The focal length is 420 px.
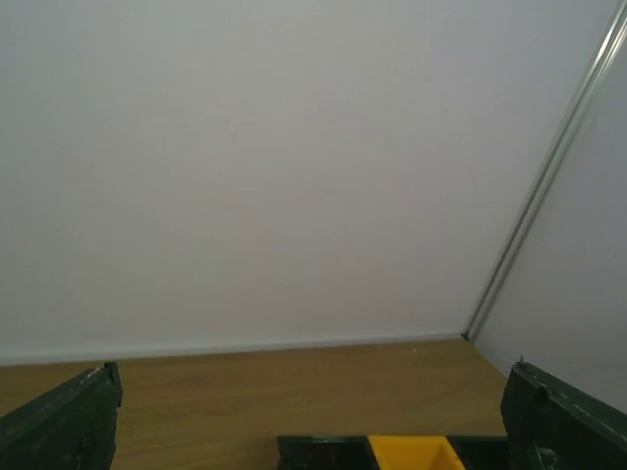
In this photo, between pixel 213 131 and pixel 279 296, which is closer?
pixel 213 131

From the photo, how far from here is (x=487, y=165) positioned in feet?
2.683

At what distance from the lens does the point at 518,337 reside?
93.2 cm

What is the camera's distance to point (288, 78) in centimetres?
58.3

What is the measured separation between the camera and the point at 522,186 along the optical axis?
34.96 inches

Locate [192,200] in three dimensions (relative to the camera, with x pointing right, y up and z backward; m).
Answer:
(-0.176, 0.050, -0.608)

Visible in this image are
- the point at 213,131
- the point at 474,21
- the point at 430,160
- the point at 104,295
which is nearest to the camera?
the point at 213,131

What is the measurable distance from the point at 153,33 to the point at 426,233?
58.8cm

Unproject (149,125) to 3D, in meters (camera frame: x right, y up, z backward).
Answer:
(-0.213, 0.142, -0.538)

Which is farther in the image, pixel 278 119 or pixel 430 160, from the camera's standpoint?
pixel 430 160

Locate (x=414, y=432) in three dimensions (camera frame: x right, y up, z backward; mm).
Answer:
(164, -318, -672)

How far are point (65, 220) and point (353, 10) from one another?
19.01 inches

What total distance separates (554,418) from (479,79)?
2.447ft

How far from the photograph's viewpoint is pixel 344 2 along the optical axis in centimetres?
56.8

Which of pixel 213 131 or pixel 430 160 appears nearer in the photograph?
pixel 213 131

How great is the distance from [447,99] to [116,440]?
70.3 cm

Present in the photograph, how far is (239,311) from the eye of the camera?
73.5 centimetres

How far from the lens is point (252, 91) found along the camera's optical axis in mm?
572

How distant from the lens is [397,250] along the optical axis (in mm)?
824

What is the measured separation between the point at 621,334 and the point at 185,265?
773mm

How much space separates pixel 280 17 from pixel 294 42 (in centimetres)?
3.6

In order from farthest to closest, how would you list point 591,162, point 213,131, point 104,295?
point 591,162 > point 104,295 > point 213,131

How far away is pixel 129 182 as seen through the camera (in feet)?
1.840
